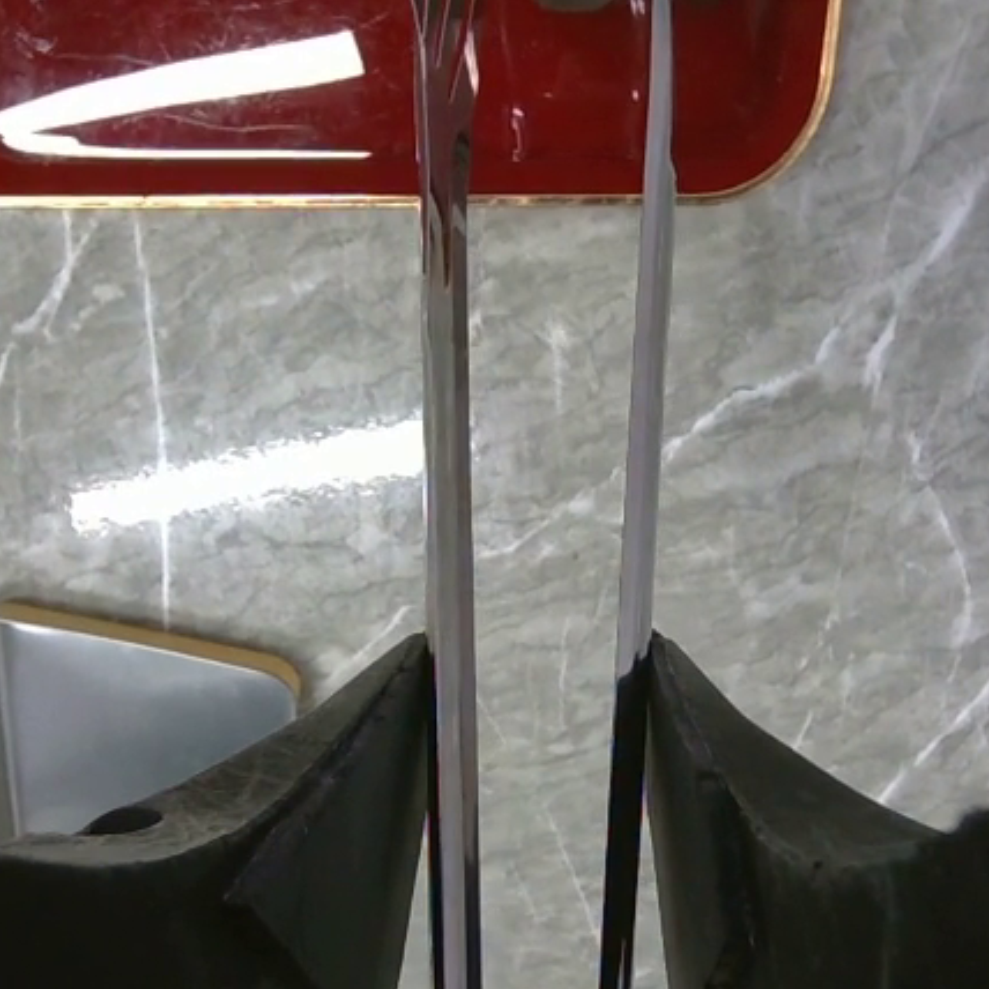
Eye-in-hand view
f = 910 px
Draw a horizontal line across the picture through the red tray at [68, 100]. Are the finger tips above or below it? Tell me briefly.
The finger tips appear below the red tray at [68, 100] in the picture.
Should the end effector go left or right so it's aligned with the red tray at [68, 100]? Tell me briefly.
Left, judging by the image.
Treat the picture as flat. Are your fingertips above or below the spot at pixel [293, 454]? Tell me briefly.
In the picture, the fingertips are below the spot at pixel [293, 454].
